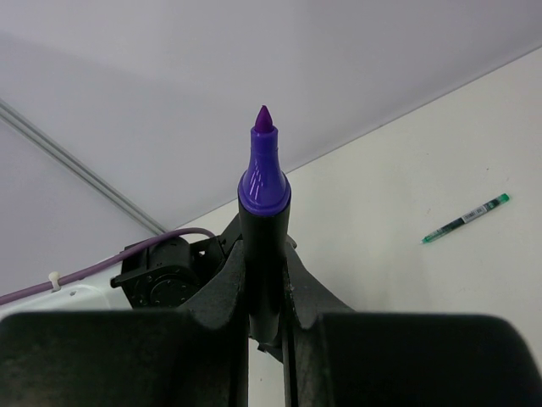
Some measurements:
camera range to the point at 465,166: 494 millimeters
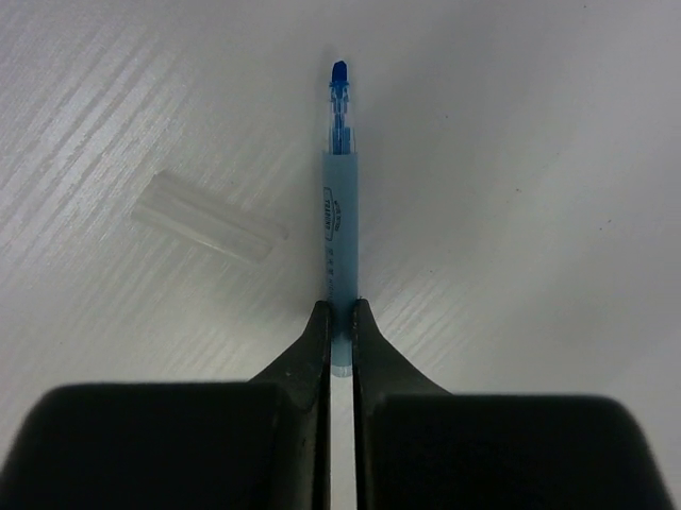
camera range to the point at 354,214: 132 millimeters
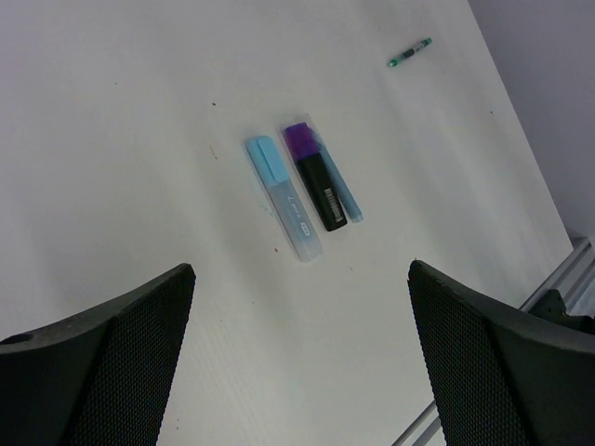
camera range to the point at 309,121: 369 millimeters
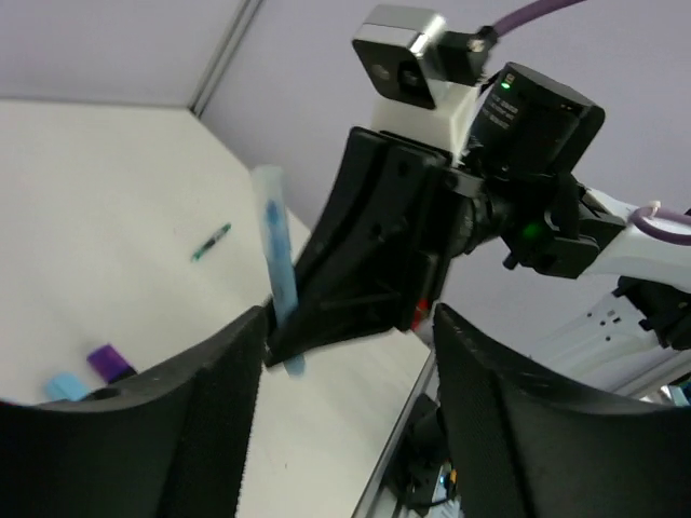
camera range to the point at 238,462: 113 millimeters
